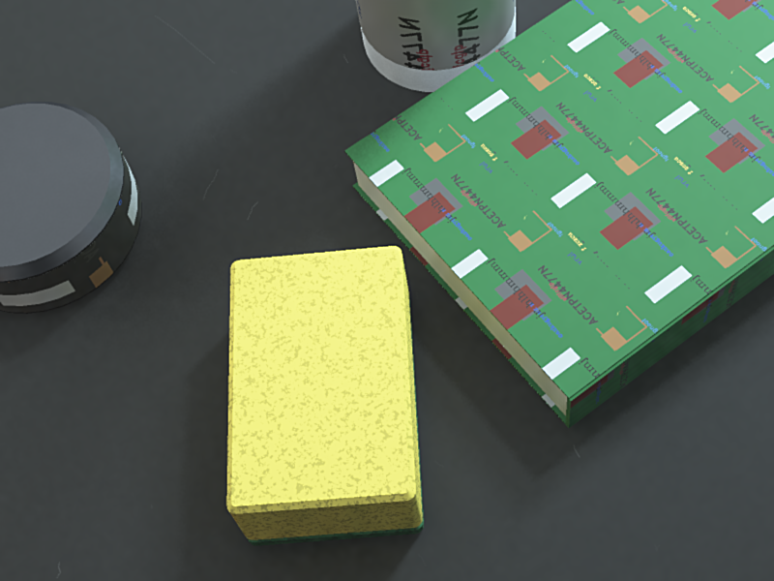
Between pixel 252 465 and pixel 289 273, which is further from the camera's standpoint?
pixel 289 273

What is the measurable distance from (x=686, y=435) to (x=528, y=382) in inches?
2.38

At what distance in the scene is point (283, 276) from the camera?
460 millimetres

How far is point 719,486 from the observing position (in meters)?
0.446

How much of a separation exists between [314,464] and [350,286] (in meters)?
0.069

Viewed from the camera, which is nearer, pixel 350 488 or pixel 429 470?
pixel 350 488

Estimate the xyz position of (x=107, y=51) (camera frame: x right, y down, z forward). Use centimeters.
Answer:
(-12.7, -10.8, 57.0)

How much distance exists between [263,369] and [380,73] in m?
0.167

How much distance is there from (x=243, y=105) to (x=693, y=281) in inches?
8.32

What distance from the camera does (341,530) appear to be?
440mm

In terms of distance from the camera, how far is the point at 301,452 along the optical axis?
1.398 ft

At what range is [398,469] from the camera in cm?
42.0

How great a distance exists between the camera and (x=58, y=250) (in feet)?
1.576

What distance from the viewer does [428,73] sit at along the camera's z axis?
0.530 meters

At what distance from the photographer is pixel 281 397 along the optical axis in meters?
0.437

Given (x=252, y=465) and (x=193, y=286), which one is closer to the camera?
(x=252, y=465)

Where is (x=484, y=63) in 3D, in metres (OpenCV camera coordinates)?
(0.040, -0.093, 0.513)

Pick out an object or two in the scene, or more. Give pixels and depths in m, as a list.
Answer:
- sponge (322, 398): 0.435 m
